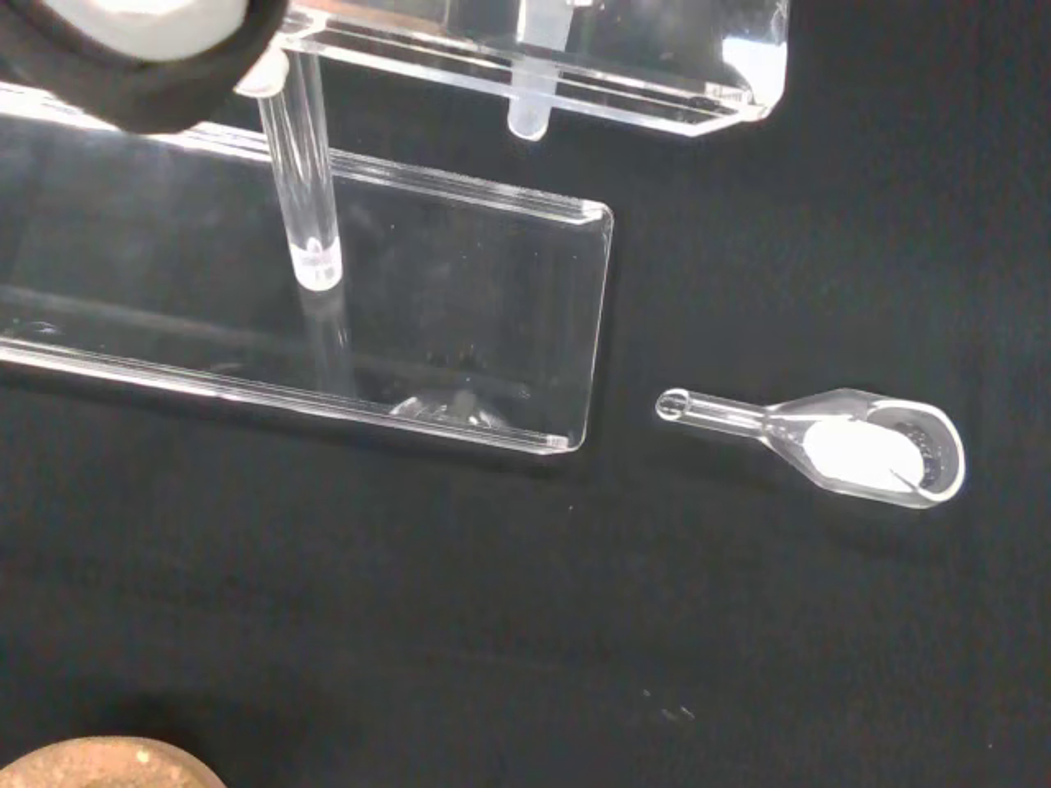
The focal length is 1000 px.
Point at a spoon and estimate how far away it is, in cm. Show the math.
Position in the image: (853, 445)
Endpoints: (655, 403), (965, 465)
Apparent span = sqrt((965 - 655)**2 + (465 - 403)**2) = 316 px
Real span ~ 10.8 cm
Distance from the camera = focal length * real span / apparent span = 1000 * 10.8 / 316 = 34.2 cm
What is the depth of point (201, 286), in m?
0.343
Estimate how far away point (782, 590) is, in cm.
33.8
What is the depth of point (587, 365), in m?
0.353
